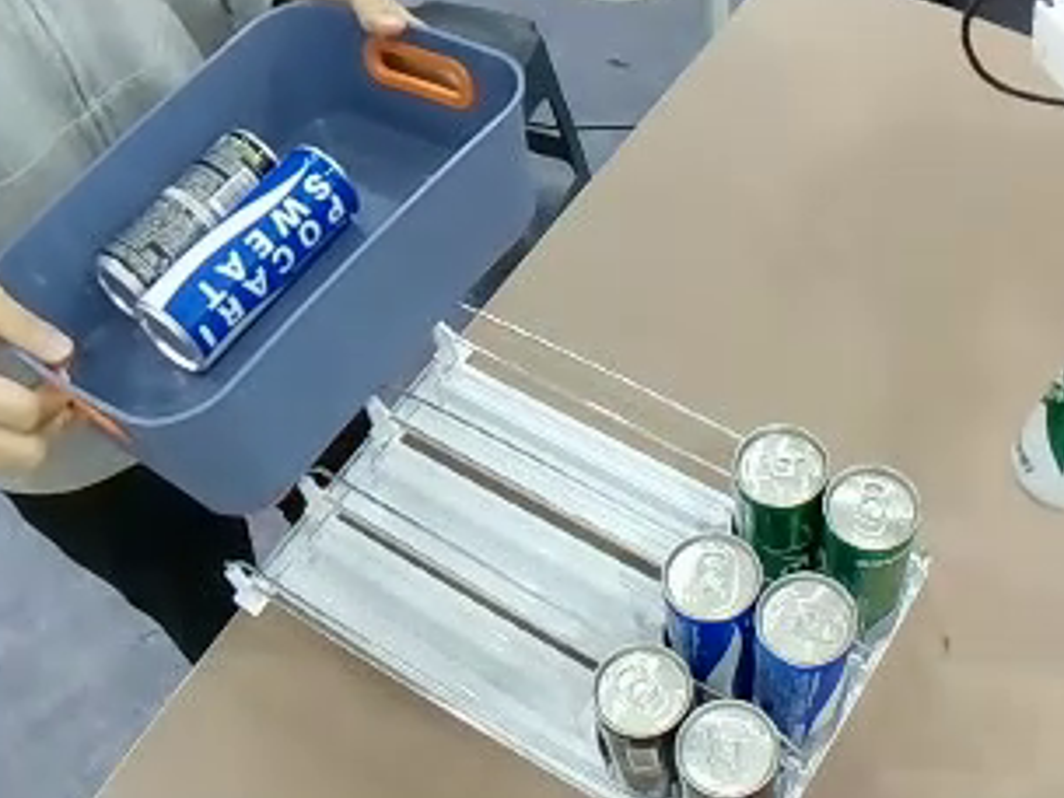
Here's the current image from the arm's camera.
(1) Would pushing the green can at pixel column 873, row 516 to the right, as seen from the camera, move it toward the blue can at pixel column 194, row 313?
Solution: No
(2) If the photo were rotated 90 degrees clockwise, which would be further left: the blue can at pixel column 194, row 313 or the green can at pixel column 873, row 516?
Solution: The green can
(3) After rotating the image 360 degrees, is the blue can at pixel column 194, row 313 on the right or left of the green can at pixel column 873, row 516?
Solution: Left
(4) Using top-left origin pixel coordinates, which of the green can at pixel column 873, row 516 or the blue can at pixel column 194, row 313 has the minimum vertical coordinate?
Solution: The blue can
